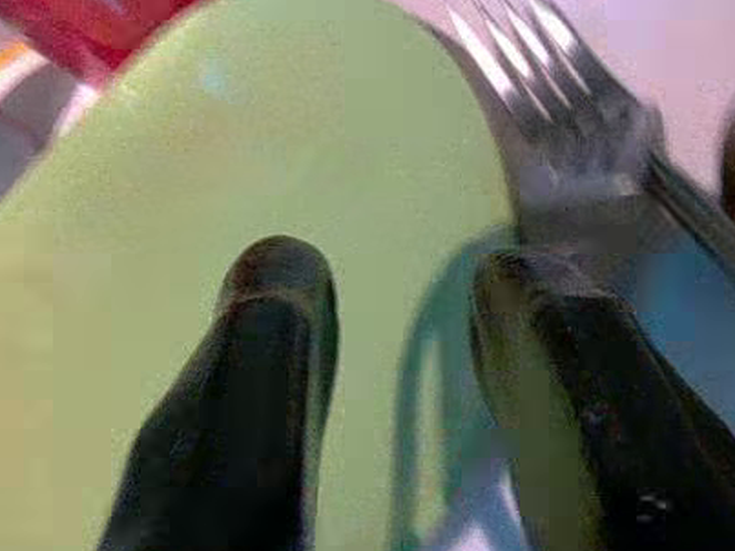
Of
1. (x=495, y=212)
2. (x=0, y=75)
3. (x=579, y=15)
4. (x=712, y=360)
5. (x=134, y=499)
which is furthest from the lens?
(x=0, y=75)

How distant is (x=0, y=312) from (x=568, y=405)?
226 mm

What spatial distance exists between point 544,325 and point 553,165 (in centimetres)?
9.4

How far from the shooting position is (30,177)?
0.273 m

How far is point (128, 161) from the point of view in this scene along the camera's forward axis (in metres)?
0.256

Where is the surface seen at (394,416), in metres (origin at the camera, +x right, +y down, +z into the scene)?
(0.005, 0.026, 0.139)

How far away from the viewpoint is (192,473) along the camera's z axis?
62 mm

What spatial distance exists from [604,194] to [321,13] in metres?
0.115

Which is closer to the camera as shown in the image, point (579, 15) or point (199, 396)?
point (199, 396)

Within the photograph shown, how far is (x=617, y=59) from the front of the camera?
0.182m

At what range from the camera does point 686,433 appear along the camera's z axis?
0.065 m

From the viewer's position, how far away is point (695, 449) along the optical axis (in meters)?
0.064

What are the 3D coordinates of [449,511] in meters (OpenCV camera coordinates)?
(0.014, 0.040, 0.129)

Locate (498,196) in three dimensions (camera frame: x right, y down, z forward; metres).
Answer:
(0.028, -0.017, 0.160)

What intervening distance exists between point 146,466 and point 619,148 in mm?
129

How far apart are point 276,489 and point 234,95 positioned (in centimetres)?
20.0

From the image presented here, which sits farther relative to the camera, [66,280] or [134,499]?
[66,280]

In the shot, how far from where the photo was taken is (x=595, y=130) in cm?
16.7

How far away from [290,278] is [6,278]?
200 millimetres

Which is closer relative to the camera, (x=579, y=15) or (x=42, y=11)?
(x=579, y=15)

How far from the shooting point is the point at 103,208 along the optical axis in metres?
0.252

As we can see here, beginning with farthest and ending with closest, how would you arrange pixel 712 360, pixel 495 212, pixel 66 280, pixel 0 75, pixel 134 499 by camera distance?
pixel 0 75 → pixel 66 280 → pixel 495 212 → pixel 712 360 → pixel 134 499

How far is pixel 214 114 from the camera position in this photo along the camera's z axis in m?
0.245
